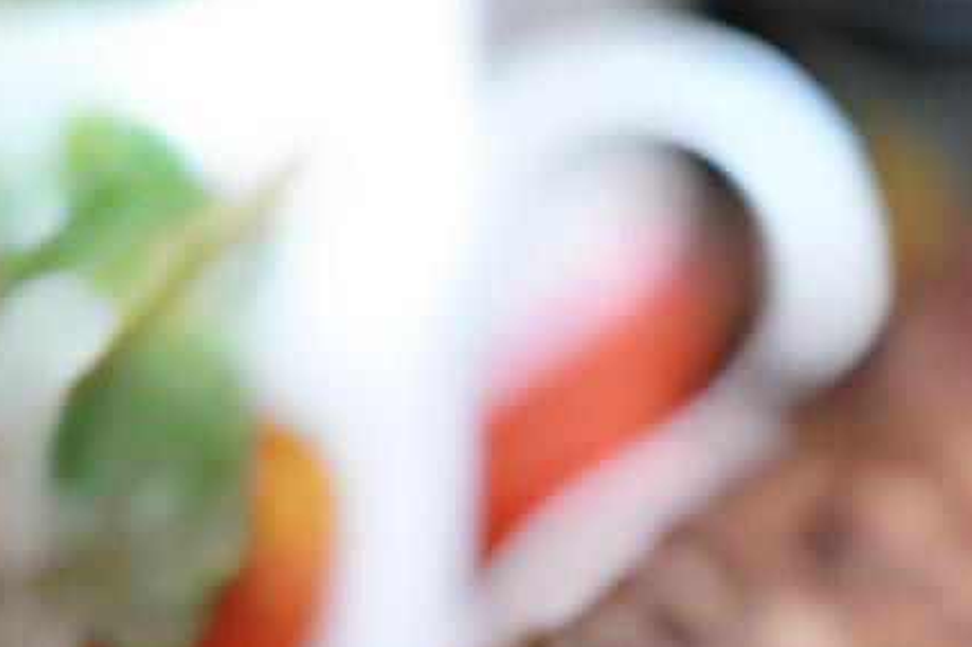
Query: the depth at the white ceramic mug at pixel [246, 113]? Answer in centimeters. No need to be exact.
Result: Close to 65 cm.
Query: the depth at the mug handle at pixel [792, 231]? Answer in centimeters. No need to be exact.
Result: Close to 69 cm.
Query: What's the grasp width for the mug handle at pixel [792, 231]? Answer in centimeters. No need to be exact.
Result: My estimate is 4 cm.
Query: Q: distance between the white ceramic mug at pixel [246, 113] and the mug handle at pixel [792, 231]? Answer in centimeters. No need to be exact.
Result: Estimated: 6 cm.
